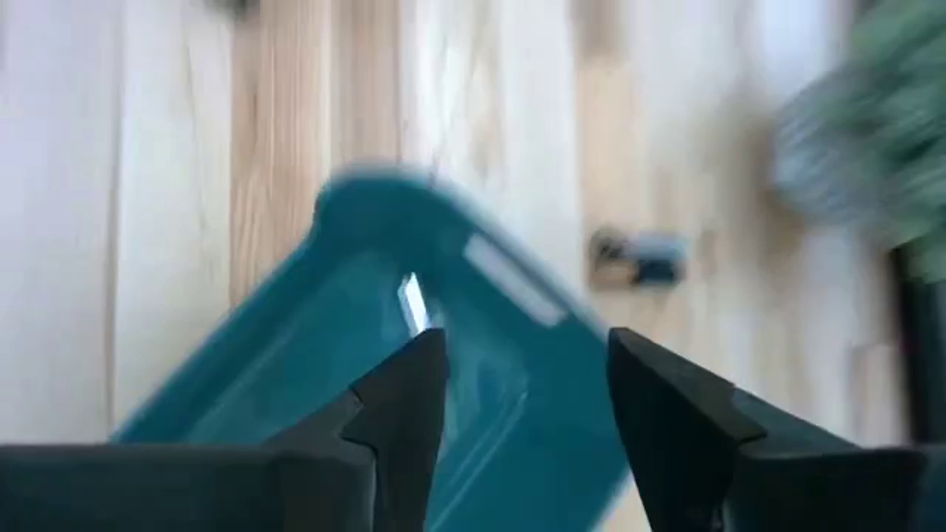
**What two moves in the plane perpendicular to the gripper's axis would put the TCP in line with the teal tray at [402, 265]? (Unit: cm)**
Left by 5 centimeters; down by 2 centimeters

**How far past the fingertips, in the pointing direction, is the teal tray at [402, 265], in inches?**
4 inches

